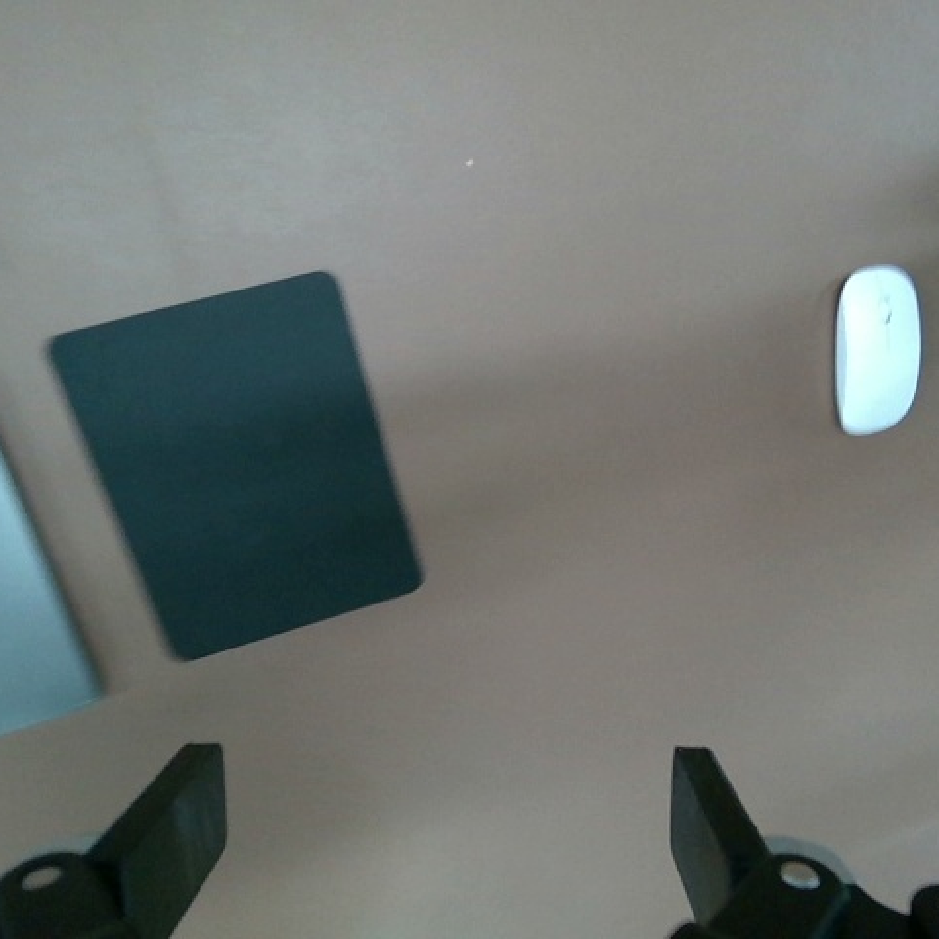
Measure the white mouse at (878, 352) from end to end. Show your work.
True size ~ 11.4 cm
Edge pixels: (878, 267), (878, 431)
Size in the image = 431 - 267 = 164 px
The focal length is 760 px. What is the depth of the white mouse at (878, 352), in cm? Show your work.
Depth = focal length * true size / size in the image = 760 * 11.4 / 164 = 52.8 cm
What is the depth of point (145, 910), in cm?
11.8
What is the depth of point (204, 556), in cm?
45.9
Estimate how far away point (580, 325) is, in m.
0.478
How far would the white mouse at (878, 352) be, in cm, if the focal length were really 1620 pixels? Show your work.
Depth = focal length * true size / size in the image = 1620 * 11.4 / 164 = 112.6 cm
